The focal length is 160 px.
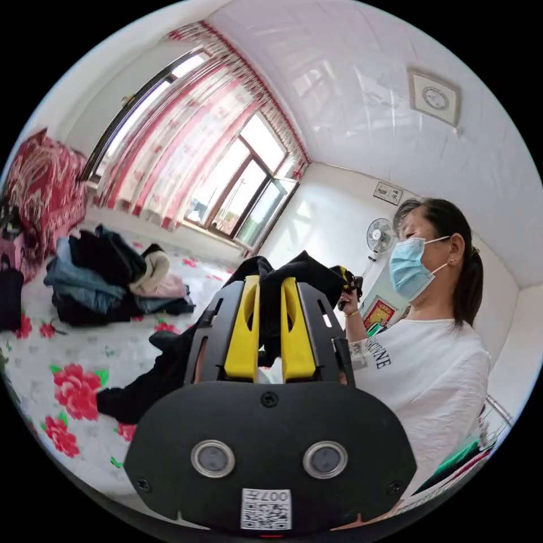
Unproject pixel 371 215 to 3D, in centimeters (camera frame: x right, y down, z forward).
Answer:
(175.5, -106.9, 241.4)

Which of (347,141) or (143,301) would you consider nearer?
(143,301)

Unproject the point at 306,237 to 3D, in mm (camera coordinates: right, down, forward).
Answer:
(607, -703, 2833)

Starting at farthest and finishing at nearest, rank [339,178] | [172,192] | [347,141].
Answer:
[339,178] → [347,141] → [172,192]

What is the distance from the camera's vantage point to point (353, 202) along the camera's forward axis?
2574 millimetres

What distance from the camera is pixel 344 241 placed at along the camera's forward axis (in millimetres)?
2549

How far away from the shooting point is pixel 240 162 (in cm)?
229.6

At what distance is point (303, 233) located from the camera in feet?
9.394

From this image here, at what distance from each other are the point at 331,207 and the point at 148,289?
3.012m

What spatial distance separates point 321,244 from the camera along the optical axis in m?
2.705

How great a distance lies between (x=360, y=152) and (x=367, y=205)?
100.8cm

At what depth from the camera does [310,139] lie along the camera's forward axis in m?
2.380

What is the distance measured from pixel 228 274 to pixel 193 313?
149.2 cm

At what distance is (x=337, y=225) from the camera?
2.633 meters

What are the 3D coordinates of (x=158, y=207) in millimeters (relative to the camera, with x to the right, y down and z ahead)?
(-1344, -794, 1482)

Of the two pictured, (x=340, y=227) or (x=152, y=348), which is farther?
(x=340, y=227)

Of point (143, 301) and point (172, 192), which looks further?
point (172, 192)

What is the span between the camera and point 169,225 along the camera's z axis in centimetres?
171.3

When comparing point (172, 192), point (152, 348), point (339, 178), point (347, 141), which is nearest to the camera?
point (152, 348)

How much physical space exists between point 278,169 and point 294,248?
1739mm

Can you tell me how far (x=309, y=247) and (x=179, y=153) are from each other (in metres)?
2.447

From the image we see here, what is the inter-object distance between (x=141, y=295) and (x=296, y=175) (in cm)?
341.1

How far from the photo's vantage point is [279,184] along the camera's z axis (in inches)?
115.93
